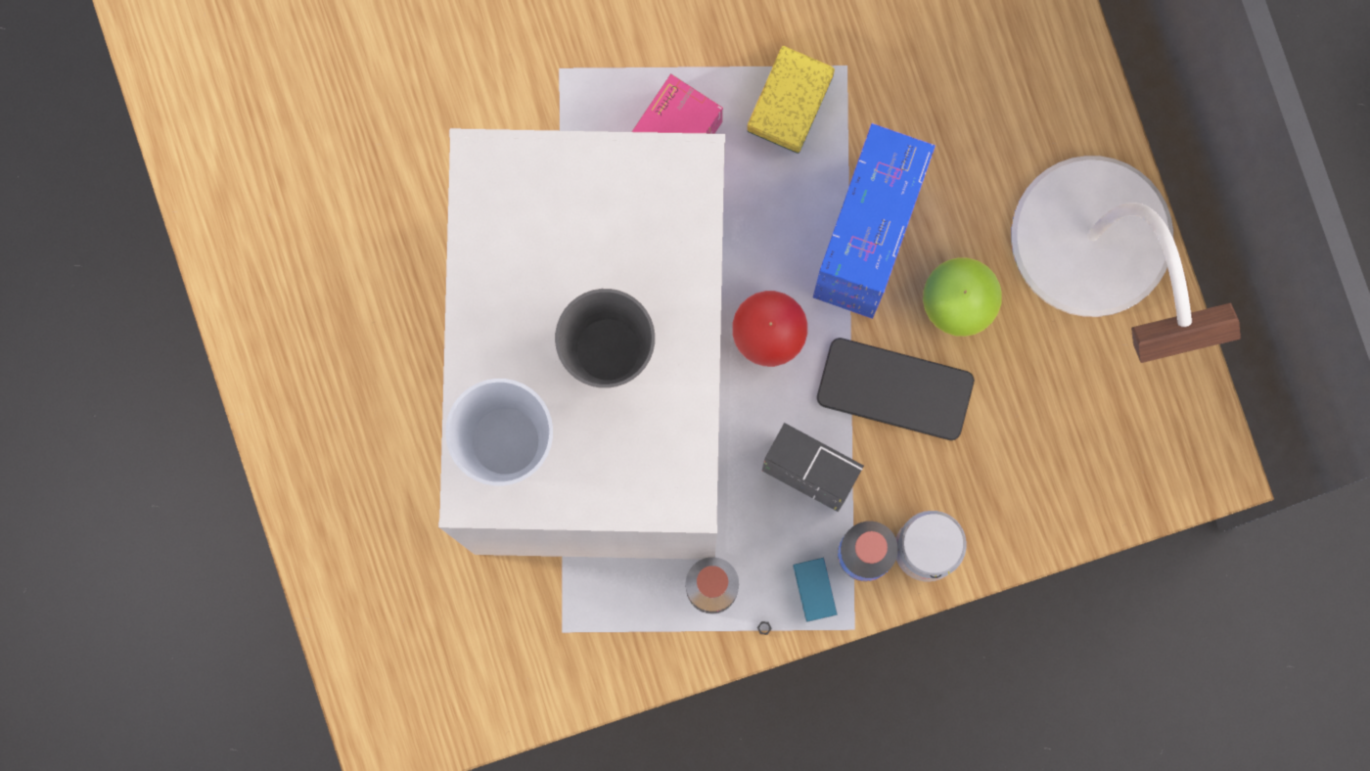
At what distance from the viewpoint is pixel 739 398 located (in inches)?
139.69

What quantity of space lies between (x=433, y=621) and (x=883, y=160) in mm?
645

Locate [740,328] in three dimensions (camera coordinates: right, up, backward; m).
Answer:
(0.054, 0.056, -3.498)

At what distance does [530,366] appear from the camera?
306.7 cm

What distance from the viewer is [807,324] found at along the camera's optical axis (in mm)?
3515

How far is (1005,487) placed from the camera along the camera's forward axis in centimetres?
354.0

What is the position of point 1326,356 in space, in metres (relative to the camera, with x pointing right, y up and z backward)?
(0.601, 0.027, -3.354)

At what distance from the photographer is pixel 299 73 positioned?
3.58 m

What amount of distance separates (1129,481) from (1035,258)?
0.786ft

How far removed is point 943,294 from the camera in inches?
137.44

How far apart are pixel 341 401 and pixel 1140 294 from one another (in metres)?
0.80

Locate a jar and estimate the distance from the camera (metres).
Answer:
(931,546), 3.435 metres

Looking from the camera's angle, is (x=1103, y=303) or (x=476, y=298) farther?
(x=1103, y=303)

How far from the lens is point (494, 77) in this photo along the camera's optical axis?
3.58 meters

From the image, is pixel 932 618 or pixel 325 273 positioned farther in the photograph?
pixel 932 618

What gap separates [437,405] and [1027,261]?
601mm

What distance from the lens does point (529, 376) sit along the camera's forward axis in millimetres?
3066

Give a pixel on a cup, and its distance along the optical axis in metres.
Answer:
[605,338], 3.065 metres

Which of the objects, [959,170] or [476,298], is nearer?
[476,298]
